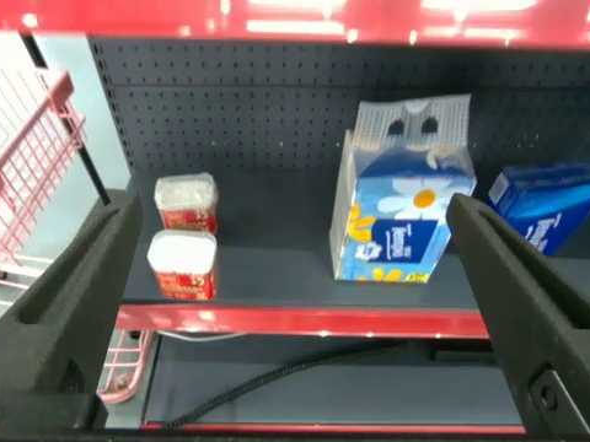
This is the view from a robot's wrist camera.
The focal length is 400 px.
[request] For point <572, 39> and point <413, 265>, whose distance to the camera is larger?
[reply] point <413, 265>
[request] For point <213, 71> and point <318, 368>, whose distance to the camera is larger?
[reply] point <318, 368>
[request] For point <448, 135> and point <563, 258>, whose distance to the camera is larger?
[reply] point <563, 258>
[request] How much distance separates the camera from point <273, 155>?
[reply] 30.7 in
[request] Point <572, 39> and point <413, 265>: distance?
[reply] 14.2 in
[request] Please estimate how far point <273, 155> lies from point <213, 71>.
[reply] 7.7 in
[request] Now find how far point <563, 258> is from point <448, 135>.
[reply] 13.9 in
